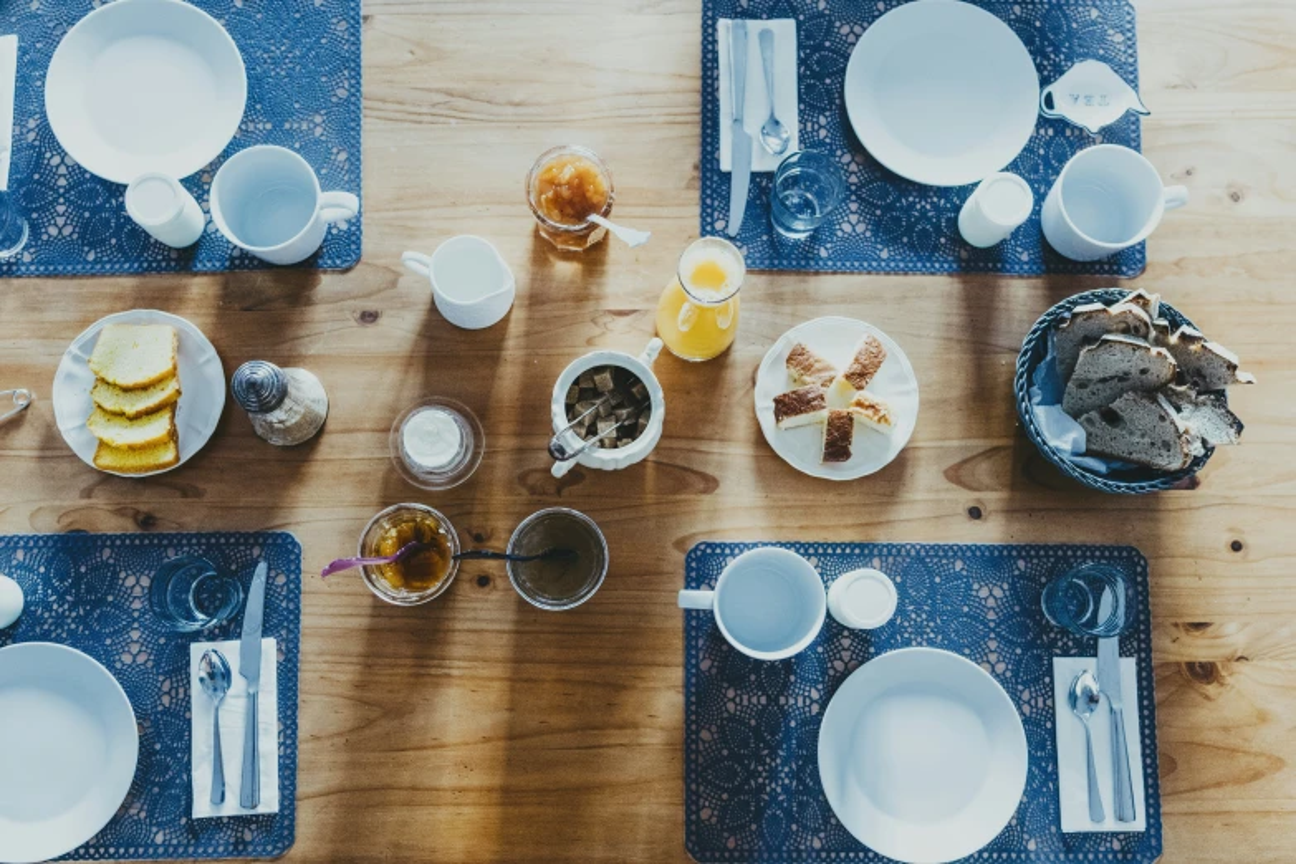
Q1. Work out how far the white napkin at (234, 732) is from the camera's viewpoint. In meters, please.
A1. The camera is 1.108 metres from the white napkin at (234, 732).

Q2. Report the depth value at the blue lace placemat at (793, 699). In meters, please.
A2. Maybe 1.126 metres.

Q3. Report the depth value at the metal spoon at (217, 692). In meters, please.
A3. The camera is 1.109 metres from the metal spoon at (217, 692).

Q4. What's the range from the camera to the metal knife at (255, 684)? In meters, please.
A4. I'd say 1.104 metres.

Q5. How far is the white coffee cup at (1106, 202) from me, looking through this camera? In meters, please.
A5. That's 1.165 metres.

